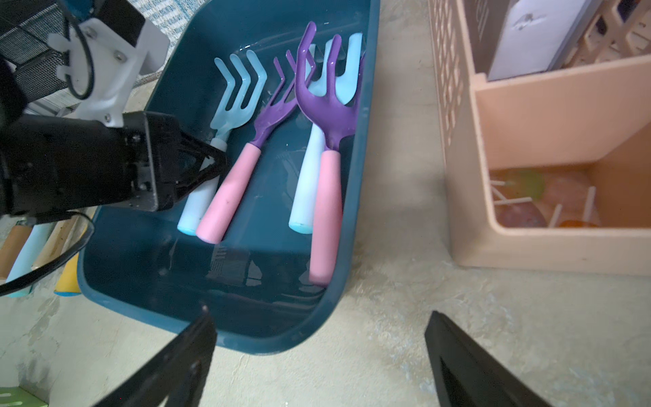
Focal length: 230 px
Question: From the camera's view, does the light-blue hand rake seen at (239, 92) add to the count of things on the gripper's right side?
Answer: No

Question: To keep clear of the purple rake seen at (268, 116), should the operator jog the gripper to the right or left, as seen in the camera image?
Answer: Right

